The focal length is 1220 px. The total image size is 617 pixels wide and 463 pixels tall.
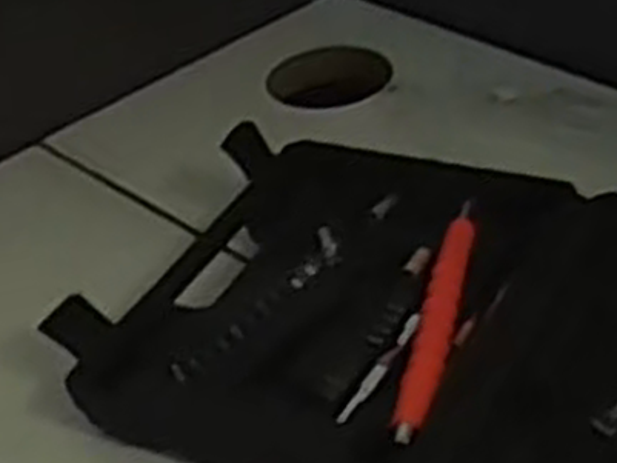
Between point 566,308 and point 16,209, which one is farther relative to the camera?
point 16,209

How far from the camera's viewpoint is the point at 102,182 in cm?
70.9

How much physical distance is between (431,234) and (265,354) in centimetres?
12.1

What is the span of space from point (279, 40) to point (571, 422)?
40.4 centimetres

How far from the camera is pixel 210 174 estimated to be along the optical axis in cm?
71.8

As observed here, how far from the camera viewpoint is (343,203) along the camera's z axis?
63.6 cm

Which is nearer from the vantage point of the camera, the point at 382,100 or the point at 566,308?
the point at 566,308

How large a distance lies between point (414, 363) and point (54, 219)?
9.62 inches

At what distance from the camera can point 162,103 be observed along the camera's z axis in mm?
785

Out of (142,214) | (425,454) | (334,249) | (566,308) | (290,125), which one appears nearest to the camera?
(425,454)

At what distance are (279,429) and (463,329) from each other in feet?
0.30

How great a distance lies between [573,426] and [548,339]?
48 mm

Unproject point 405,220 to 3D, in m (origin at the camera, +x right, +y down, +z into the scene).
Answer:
(0.050, -0.006, 0.634)

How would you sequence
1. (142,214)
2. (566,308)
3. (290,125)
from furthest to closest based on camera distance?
1. (290,125)
2. (142,214)
3. (566,308)

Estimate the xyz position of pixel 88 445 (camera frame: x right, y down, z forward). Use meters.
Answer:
(-0.096, 0.094, 0.542)

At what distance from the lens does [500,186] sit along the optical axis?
616 mm

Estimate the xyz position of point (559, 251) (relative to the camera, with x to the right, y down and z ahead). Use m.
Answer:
(0.117, 0.009, 0.567)

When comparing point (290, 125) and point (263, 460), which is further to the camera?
point (290, 125)

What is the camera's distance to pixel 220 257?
0.62m

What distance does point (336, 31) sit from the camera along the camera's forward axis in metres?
0.81

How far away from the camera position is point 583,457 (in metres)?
0.48

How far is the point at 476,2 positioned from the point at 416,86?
0.40 m

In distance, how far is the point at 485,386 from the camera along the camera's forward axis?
19.88 inches
